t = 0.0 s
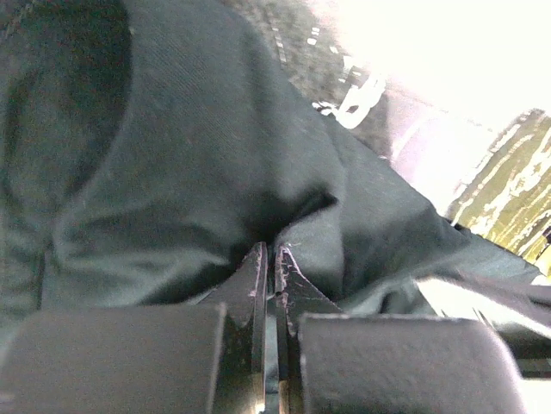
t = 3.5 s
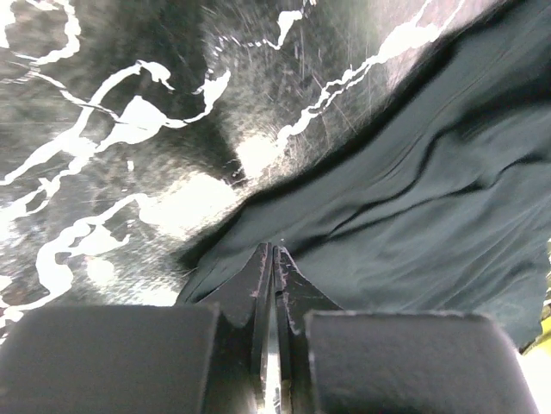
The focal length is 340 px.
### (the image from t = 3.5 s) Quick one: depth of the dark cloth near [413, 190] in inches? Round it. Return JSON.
{"result_in": 8}

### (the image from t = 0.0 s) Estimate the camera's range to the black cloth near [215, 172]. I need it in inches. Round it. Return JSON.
{"result_in": 5}

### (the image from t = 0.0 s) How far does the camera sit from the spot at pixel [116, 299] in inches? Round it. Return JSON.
{"result_in": 5}

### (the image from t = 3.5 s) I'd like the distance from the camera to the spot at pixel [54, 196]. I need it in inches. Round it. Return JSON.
{"result_in": 5}

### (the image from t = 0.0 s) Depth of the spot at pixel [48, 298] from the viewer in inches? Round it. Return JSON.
{"result_in": 5}

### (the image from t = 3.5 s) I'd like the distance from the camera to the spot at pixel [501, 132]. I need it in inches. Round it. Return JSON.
{"result_in": 8}

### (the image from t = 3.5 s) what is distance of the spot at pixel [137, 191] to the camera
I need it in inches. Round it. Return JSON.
{"result_in": 5}

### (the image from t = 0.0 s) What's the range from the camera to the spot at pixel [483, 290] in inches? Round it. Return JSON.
{"result_in": 9}

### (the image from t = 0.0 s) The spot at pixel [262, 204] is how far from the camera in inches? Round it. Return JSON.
{"result_in": 6}

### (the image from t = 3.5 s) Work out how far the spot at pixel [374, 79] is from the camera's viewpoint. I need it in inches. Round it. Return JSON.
{"result_in": 6}

